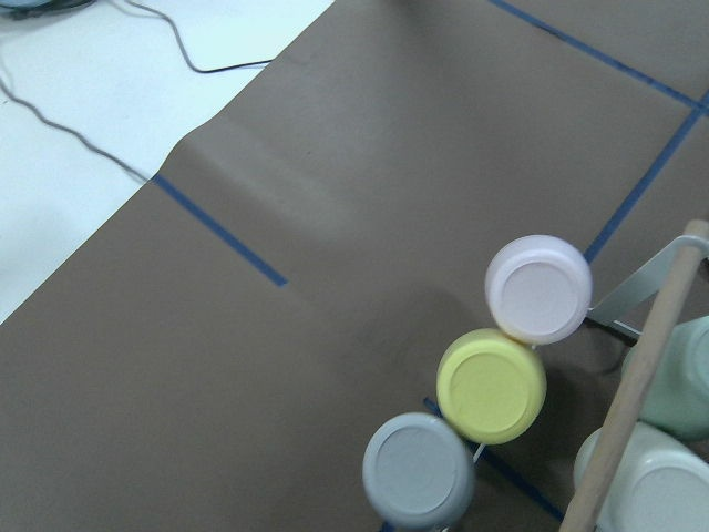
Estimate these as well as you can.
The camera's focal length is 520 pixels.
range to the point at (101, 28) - 77.5 cm
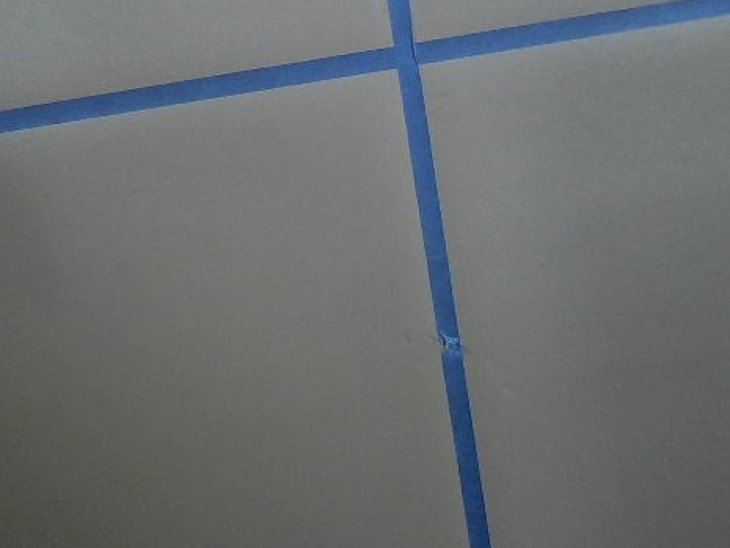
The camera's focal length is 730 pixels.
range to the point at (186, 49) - 33.2 cm
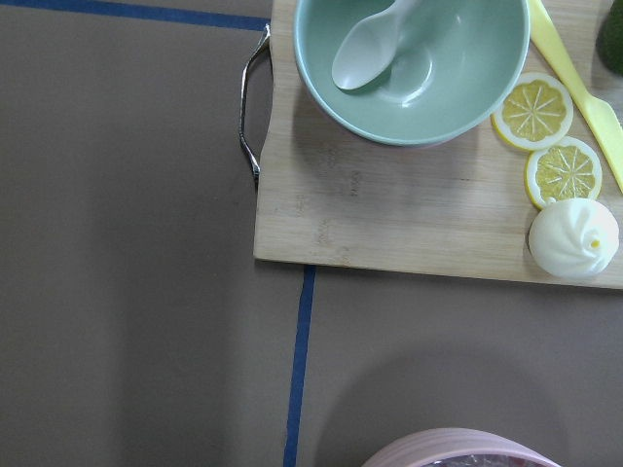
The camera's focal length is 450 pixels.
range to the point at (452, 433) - 30.1 cm
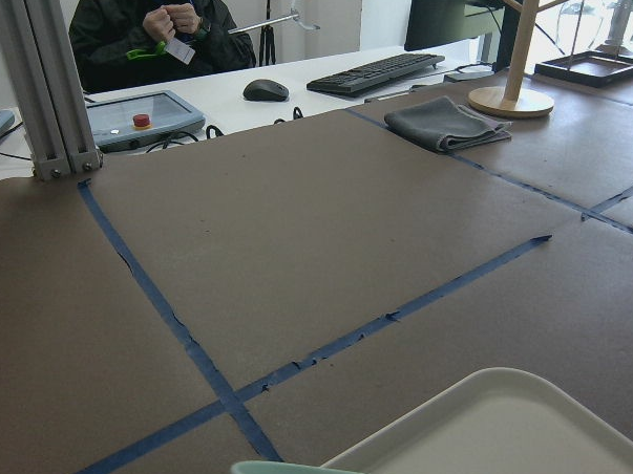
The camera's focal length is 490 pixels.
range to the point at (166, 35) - 149.4 cm
